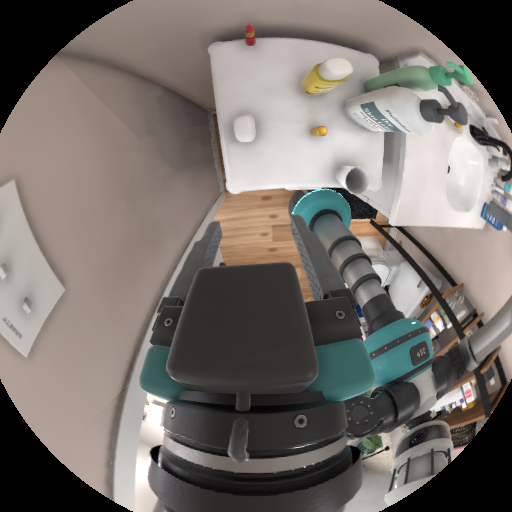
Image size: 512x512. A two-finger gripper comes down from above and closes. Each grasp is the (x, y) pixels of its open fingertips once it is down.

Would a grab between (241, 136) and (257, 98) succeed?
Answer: No

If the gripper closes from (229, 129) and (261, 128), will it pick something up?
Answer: Yes

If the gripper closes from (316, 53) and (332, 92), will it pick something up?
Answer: Yes

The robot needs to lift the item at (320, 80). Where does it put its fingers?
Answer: [[318, 52], [335, 94]]

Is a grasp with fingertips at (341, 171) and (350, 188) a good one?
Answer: No

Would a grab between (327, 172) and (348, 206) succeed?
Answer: No

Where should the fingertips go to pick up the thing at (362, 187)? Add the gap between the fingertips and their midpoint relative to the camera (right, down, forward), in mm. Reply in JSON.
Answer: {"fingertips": [[343, 194], [355, 159]], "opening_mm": 76, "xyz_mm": [182, -153, 274]}

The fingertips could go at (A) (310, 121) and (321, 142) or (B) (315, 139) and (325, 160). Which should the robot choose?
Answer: A

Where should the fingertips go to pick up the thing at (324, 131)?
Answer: [[312, 122], [318, 142]]

